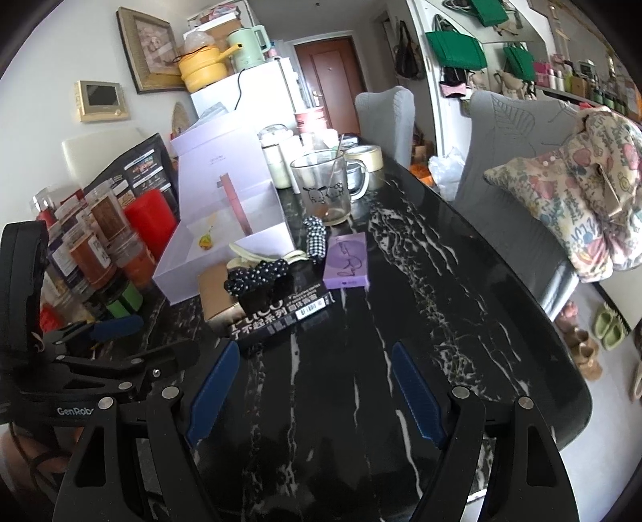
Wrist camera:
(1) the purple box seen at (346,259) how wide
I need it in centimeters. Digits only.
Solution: 5.0
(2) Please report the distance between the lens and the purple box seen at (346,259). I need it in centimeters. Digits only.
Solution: 29.7
